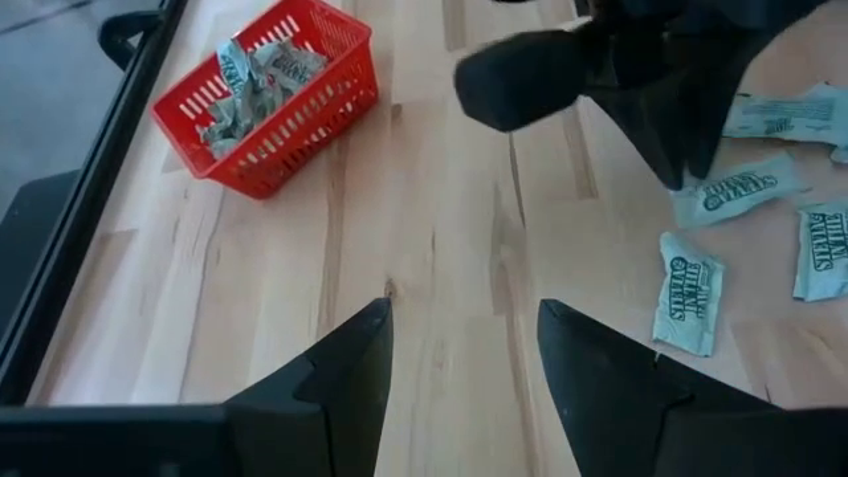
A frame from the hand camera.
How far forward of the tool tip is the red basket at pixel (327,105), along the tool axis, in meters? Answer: approx. 0.219 m
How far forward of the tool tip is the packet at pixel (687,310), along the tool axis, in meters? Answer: approx. 0.082 m
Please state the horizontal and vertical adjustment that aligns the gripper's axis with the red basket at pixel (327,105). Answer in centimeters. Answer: left 8.1 cm and up 4.3 cm
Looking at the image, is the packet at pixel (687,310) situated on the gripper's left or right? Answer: right
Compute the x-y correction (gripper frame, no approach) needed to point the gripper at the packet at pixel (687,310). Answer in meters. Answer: right 0.112 m and down 0.043 m
